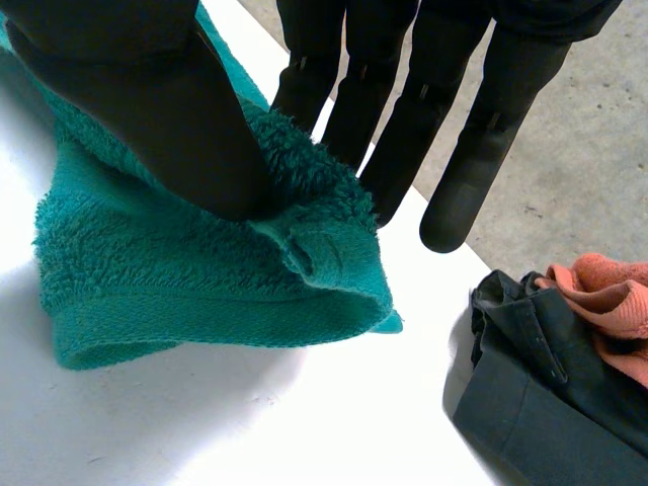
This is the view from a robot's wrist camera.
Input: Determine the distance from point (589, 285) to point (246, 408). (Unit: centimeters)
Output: Straight line: 31.2cm.
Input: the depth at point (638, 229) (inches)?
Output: Roughly 22.2in.
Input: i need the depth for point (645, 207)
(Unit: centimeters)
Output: The camera is 55.4cm from point (645, 207).
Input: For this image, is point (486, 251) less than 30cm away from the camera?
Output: no
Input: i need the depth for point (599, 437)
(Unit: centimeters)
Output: The camera is 23.4cm from point (599, 437).
